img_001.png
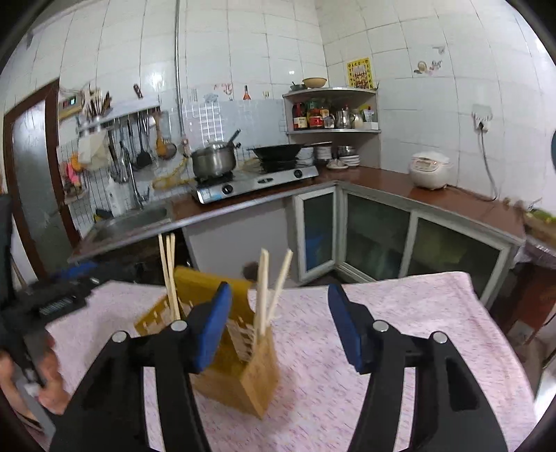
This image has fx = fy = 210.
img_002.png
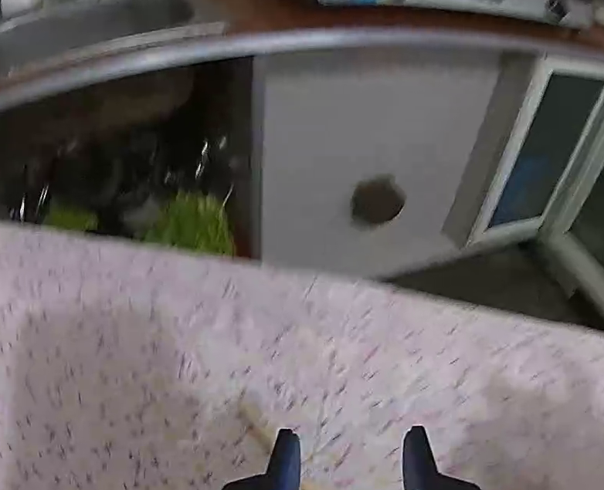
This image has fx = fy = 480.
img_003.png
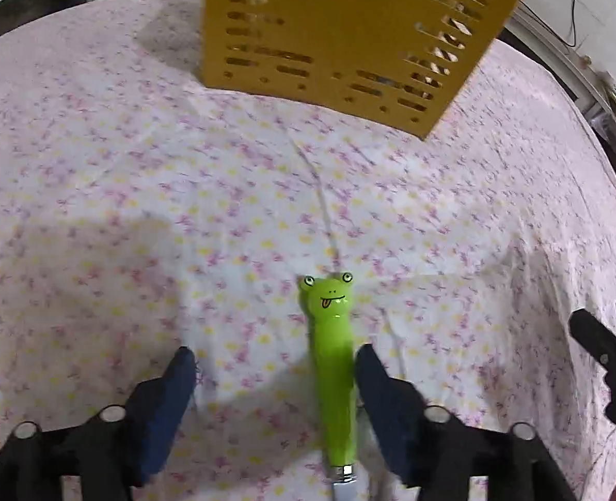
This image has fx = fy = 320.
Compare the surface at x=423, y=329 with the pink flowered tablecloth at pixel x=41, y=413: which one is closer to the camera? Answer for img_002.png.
pink flowered tablecloth at pixel x=41, y=413
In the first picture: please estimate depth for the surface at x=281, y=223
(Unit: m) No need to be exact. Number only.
1.2
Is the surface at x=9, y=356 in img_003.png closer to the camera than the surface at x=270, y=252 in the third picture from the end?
yes
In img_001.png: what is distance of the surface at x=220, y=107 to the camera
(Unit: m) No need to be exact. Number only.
1.3
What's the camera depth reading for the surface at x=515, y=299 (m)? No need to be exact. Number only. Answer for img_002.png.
1.3
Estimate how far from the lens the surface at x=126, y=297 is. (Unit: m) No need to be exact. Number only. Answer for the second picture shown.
0.3
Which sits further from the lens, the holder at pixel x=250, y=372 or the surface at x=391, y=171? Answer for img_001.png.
surface at x=391, y=171
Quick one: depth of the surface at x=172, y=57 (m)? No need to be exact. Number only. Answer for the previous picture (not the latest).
0.6
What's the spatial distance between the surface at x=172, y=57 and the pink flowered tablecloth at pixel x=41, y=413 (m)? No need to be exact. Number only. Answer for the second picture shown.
0.5
